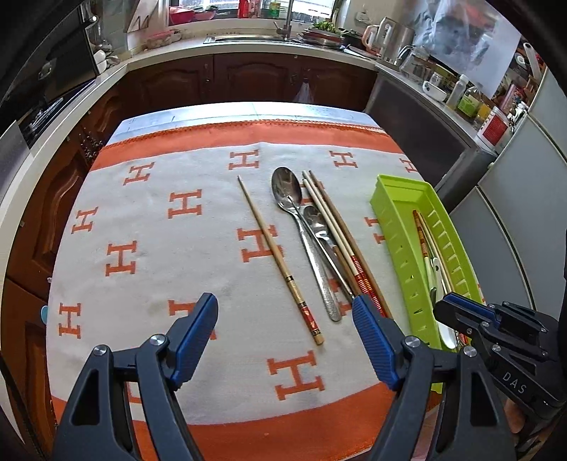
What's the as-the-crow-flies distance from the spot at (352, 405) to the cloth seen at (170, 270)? 23.8 centimeters
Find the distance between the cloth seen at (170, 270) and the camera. 21.4 centimeters
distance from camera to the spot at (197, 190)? 27.5 centimeters
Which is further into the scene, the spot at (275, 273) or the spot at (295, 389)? The spot at (275, 273)
